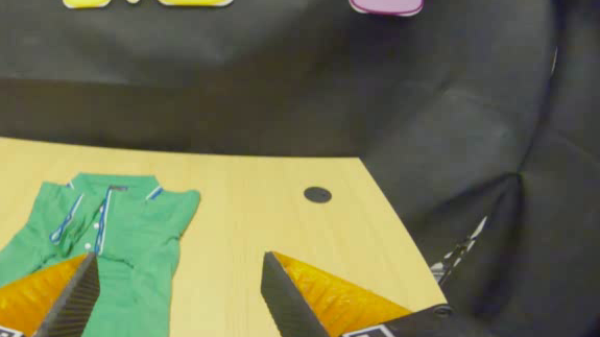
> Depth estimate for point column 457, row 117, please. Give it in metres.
It's roughly 0.693 m from the lens.
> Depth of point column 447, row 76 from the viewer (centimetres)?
66.9 cm from the camera.
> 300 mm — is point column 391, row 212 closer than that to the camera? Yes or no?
No.
